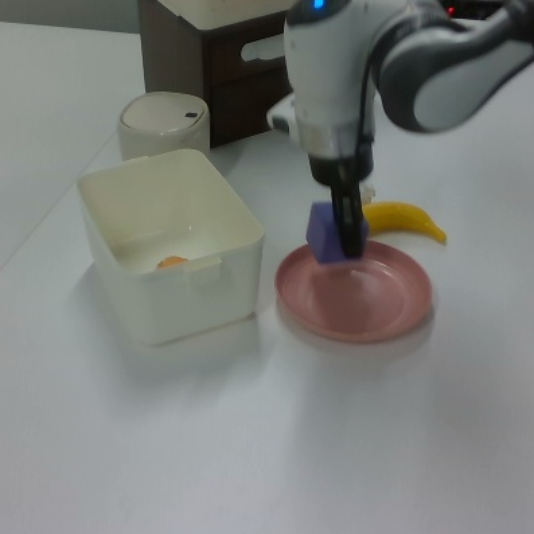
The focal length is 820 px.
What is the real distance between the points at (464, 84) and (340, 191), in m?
0.228
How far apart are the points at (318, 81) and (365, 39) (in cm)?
6.4
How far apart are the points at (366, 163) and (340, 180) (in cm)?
3.5
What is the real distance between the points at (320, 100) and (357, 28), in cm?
8.4
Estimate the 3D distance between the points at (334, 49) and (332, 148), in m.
0.127
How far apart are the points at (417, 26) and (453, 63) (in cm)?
6.7
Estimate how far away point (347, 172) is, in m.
0.948
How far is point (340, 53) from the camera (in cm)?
83.7
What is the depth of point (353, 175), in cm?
95.1
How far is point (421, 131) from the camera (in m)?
0.812
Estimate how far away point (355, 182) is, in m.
0.959
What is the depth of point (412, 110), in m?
0.792
